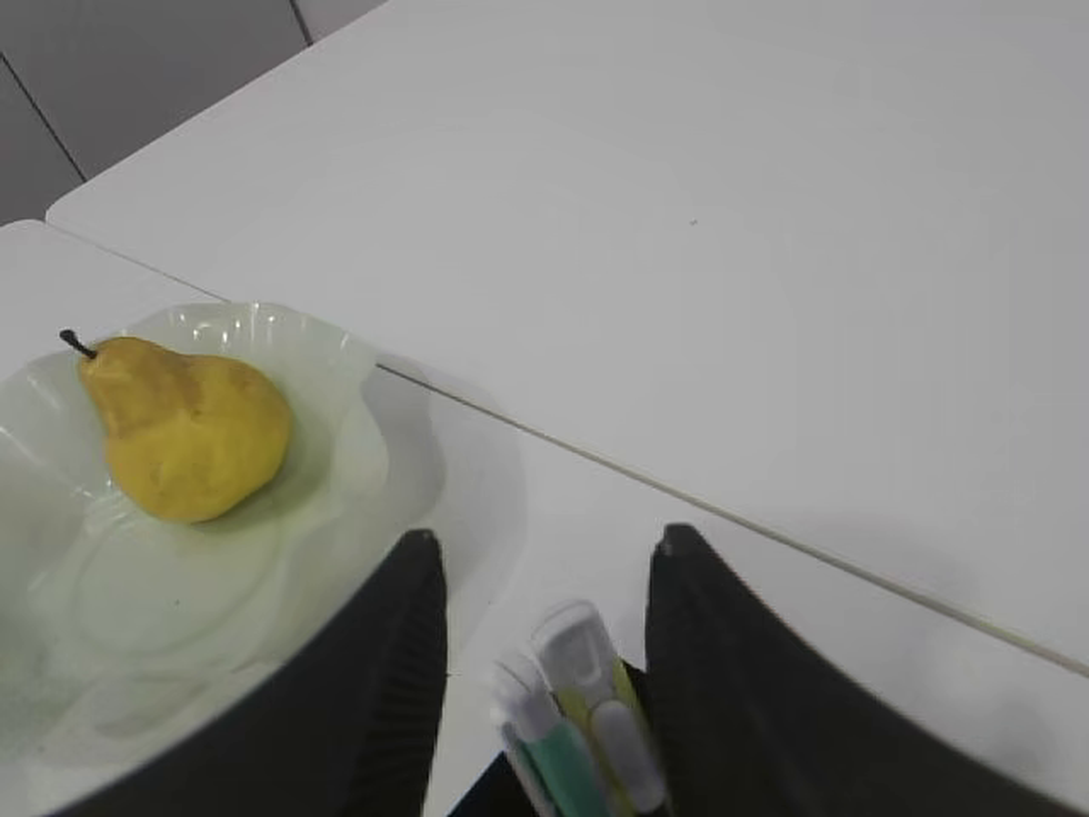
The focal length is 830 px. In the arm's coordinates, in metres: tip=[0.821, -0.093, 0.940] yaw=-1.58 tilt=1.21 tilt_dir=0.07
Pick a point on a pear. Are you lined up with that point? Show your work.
Pear: at (198, 424)
Spot straight below the gripper: (594, 709)
Gap right in the image ≈ -0.161 m
Gap up in the image ≈ 0.158 m
Image right, in the arm's axes = (cos(yaw), sin(yaw)) = (cos(-1.58), sin(-1.58)) = (-0.009, -1.000)
Image up, in the arm's axes = (-sin(yaw), cos(yaw)) = (1.000, -0.009)
Move = gap right × image right + gap up × image up = -0.161 × (-0.009, -1.000) + 0.158 × (1.000, -0.009) = (0.159, 0.160) m
Target = tip + move = (0.821, -0.093) + (0.159, 0.160) = (0.980, 0.067) m
Length of the move = √(0.159² + 0.160²) = 0.226 m
Lined up (within 0.02 m)? 0.226 ≥ 0.02, so no
